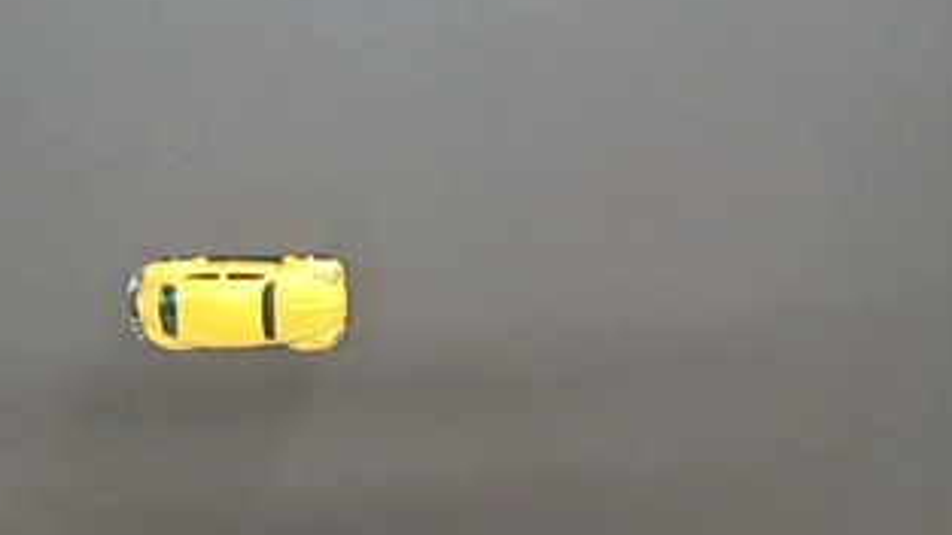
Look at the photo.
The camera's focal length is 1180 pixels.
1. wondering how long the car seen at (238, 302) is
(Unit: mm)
108
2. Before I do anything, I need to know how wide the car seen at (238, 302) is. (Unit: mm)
44
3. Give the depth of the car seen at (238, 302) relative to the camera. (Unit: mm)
583
